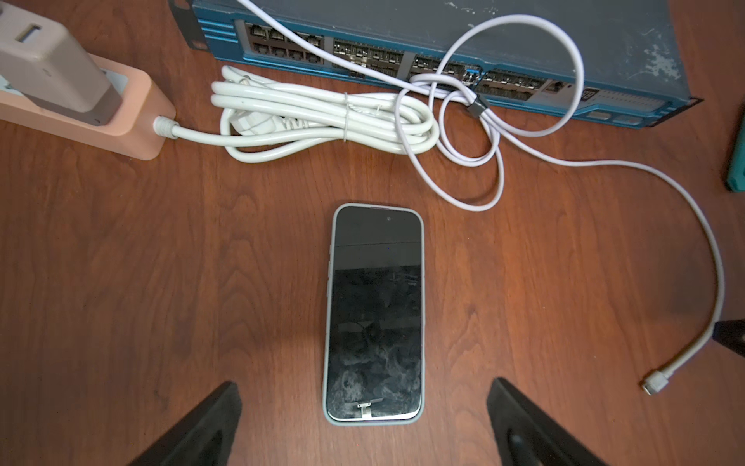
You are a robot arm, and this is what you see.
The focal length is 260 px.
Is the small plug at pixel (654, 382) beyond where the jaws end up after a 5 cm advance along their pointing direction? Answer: yes
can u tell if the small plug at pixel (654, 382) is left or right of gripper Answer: right
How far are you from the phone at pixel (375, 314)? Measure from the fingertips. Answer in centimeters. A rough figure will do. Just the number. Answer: 10
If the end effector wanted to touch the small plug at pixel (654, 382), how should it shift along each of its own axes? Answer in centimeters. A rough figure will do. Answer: right: 26, then down: 12, then forward: 9
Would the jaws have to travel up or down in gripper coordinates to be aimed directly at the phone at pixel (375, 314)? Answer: down
